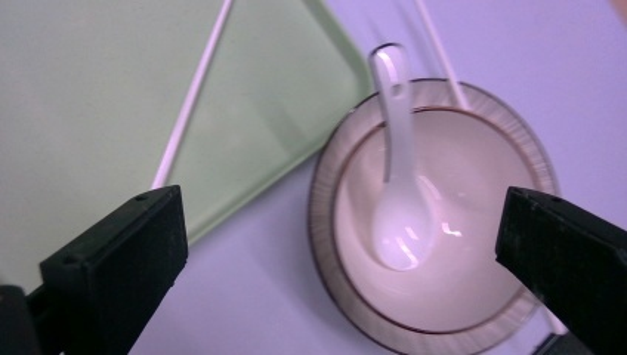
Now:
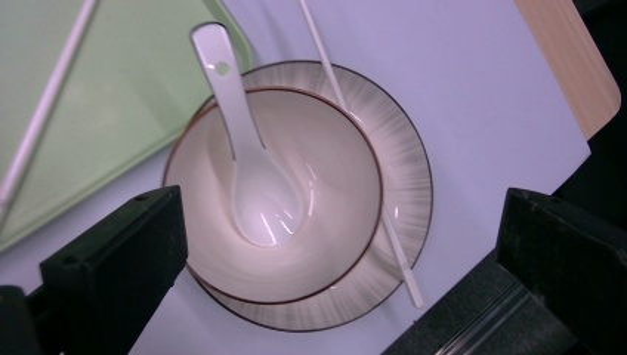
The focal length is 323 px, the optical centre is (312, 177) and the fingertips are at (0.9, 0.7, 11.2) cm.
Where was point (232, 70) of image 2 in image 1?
[406, 90]
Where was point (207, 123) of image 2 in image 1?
[369, 145]
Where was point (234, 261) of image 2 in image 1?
[370, 280]
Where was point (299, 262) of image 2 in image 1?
[430, 289]
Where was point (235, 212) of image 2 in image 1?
[375, 235]
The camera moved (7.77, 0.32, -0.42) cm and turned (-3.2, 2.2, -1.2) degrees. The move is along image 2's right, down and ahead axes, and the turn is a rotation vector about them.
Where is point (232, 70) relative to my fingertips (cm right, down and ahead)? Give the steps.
Match in image 1: (406, 90)
Lens distortion: small
Corrected for the turn = (406, 90) rotated by (3.2, -2.2, 1.2) degrees = (396, 73)
Parallax in x = 396 - 232 = 164 px
Pixels from centre = 396 - 312 = 84 px
Depth = (focal length * move right - pixels from centre * move ahead) / parallax = (323 * 7.77 - 84 * (-0.42)) / 164 = (2509.71 - (-35.28)) / 164 = 2544.99 / 164 = 15.5 cm
Right of the camera = (x - centre x) * depth / focal length = (232 - 312) * 15.5 / 323 = -3.8 cm
Down from the camera = (y - centre y) * depth / focal length = (70 - 177) * 15.5 / 323 = -5.1 cm
Offset = (right, down, depth) - fingertips = (-3.8, -5.1, 15.5) - (0.9, 0.7, 11.2) = (-4.7, -5.8, 4.3) cm
Between the fingers? no
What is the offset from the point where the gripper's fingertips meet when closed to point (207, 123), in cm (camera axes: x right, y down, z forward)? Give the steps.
Match in image 1: (369, 145)
Lens distortion: small
Corrected for the turn = (369, 145) rotated by (3.2, -2.2, 1.2) degrees = (357, 128)
Parallax in x = 357 - 207 = 150 px
Pixels from centre = 357 - 312 = 45 px
Depth = (focal length * move right - pixels from centre * move ahead) / parallax = (323 * 7.77 - 45 * (-0.42)) / 150 = (2509.71 - (-18.9)) / 150 = 2528.61 / 150 = 16.9 cm
Right of the camera = (x - centre x) * depth / focal length = (207 - 312) * 16.9 / 323 = -5.5 cm
Down from the camera = (y - centre y) * depth / focal length = (123 - 177) * 16.9 / 323 = -2.8 cm
Offset = (right, down, depth) - fingertips = (-5.5, -2.8, 16.9) - (0.9, 0.7, 11.2) = (-6.4, -3.5, 5.7) cm
Between the fingers? no
